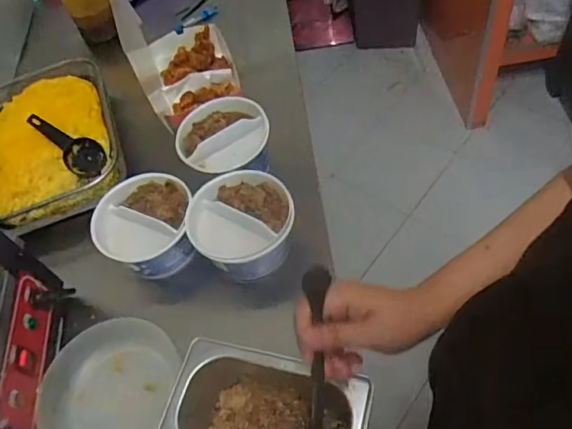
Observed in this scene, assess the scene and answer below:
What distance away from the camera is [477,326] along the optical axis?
0.331 metres

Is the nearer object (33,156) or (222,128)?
(222,128)

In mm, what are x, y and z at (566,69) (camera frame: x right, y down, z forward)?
(972, -503, 1741)

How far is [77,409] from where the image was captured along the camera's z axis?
1.802 feet

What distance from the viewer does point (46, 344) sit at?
566mm

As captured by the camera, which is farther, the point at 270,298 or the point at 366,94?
the point at 366,94

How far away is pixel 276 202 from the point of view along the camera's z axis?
62.2 cm

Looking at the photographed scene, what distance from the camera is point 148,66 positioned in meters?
0.854

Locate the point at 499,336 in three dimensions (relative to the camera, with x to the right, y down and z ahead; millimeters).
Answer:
(139, 79, 327)

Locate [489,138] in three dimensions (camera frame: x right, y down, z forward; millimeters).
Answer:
(732, -272, 1805)

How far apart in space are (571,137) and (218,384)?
1.722 metres

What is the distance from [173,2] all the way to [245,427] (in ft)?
2.865

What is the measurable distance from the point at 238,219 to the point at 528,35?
4.898 feet

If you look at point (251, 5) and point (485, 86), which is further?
point (485, 86)

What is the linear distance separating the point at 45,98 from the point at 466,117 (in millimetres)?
1431

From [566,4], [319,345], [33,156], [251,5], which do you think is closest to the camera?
[319,345]

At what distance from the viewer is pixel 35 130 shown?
0.767 metres

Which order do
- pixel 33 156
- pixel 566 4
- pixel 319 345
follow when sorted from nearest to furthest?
pixel 319 345 < pixel 33 156 < pixel 566 4

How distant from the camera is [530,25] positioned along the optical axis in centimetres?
166.0

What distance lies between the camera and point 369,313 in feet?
1.284

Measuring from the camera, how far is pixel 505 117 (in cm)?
179.7

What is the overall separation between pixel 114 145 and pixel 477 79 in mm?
1377

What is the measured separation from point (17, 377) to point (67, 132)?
379mm
